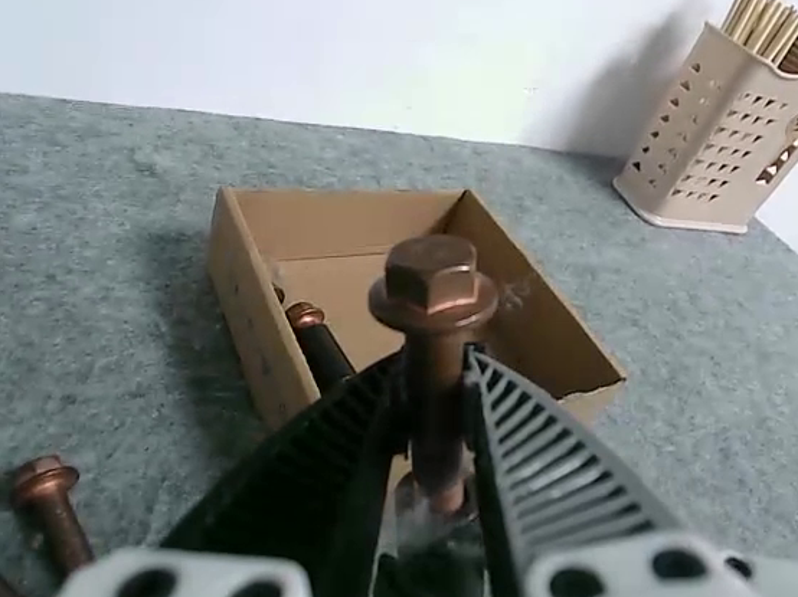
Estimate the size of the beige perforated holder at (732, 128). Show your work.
True size ~ 15.8 cm
Edge pixels: (680, 227), (774, 68)
Size in the image = sqrt((774 - 680)**2 + (227 - 68)**2) = 185 px
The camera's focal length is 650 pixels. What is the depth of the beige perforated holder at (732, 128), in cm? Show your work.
Distance from the camera = focal length * true size / size in the image = 650 * 15.8 / 185 = 55.5 cm
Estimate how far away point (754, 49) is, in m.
0.56
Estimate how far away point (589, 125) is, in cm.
63.9
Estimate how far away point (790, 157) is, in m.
0.61
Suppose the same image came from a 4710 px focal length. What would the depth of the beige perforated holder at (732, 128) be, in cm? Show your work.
Distance from the camera = focal length * true size / size in the image = 4710 * 15.8 / 185 = 402.3 cm
